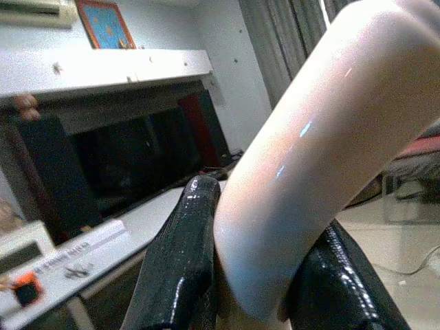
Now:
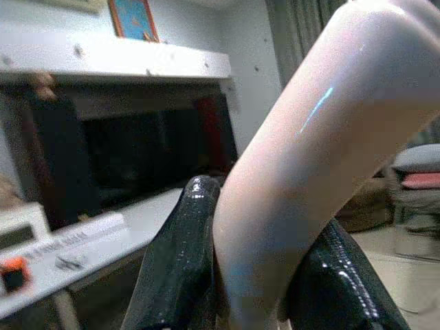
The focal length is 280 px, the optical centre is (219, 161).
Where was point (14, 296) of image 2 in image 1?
[28, 308]
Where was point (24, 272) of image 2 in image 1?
[35, 285]
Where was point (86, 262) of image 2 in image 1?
[93, 269]
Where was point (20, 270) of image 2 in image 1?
[31, 284]
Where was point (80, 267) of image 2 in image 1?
[87, 274]
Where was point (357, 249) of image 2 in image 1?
on the gripper
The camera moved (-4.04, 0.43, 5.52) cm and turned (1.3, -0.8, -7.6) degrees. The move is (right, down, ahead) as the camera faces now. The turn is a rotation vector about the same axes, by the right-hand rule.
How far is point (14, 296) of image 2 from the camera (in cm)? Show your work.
Match in image 1: (28, 308)
Lens distortion: small
Without the rotation = (28, 308) rotated by (-1.3, 0.8, 7.6) degrees = (13, 288)
Shift in y = 288 - 296 = -8 px, too small to triangulate
Depth by eye ~ 80.9 cm
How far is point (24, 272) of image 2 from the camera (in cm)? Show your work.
Match in image 1: (35, 285)
Lens distortion: small
Without the rotation = (35, 285) rotated by (-1.3, 0.8, 7.6) degrees = (24, 266)
Shift in y = 266 - 272 = -6 px, too small to triangulate
Depth by eye ~ 83.7 cm
